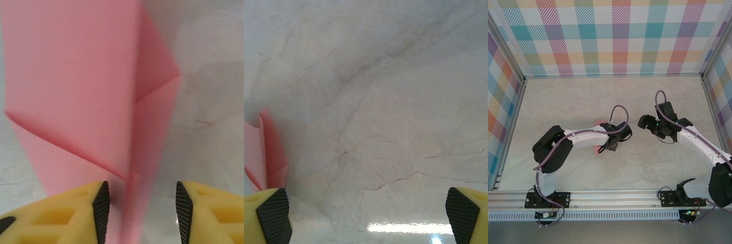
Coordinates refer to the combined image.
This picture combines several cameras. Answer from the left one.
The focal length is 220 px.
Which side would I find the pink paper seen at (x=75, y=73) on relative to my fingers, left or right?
Left

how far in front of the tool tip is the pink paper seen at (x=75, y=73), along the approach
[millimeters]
46mm

